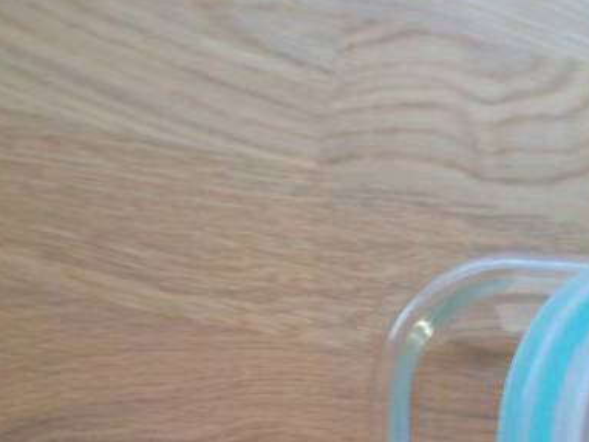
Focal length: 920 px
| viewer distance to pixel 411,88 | 28.2 cm. |
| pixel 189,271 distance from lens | 26.5 cm. |
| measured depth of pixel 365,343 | 26.6 cm. |
